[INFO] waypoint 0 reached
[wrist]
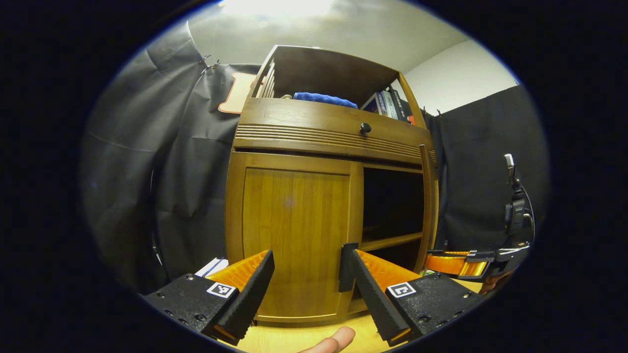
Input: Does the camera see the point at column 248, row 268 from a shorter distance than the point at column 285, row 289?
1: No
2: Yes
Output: 2
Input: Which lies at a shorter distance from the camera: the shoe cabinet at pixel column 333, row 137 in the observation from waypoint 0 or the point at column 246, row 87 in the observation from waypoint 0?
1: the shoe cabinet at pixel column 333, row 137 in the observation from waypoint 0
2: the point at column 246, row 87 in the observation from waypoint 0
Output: 1
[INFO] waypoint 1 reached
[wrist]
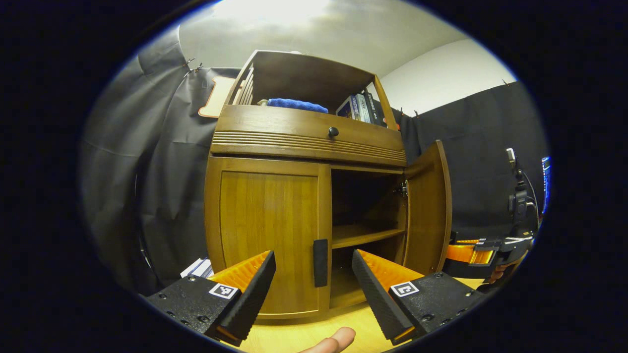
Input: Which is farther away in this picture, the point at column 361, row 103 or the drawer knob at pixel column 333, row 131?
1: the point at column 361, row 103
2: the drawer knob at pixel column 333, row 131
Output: 1
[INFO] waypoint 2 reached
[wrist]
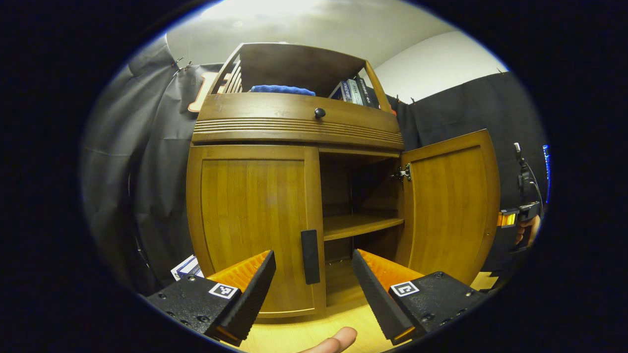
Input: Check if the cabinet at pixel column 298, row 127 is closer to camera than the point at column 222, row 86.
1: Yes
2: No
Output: 1
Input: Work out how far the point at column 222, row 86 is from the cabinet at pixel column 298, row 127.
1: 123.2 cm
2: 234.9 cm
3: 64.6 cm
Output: 3
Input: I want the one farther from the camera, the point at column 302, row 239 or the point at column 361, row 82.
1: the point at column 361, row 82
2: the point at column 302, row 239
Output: 1
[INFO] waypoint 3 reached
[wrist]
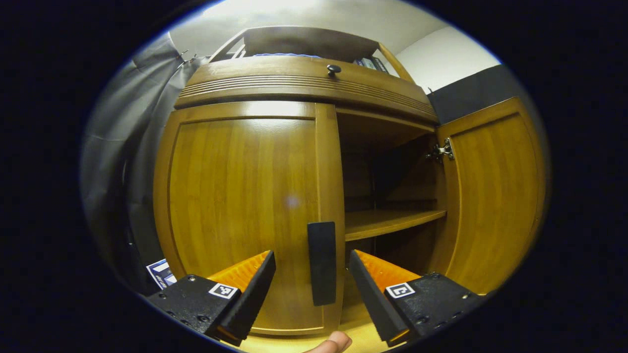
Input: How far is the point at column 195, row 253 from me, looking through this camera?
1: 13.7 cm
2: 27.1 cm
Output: 1
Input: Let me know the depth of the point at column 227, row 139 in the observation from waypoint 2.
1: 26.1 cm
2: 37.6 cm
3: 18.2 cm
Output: 1
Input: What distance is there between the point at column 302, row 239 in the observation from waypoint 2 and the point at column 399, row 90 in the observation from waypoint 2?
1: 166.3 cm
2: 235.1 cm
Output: 1
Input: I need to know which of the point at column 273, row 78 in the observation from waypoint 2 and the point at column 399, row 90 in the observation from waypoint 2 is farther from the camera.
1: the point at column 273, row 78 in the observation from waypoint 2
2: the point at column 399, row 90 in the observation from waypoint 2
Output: 2
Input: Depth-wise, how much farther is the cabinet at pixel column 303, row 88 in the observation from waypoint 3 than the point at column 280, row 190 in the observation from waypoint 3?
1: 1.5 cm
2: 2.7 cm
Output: 2
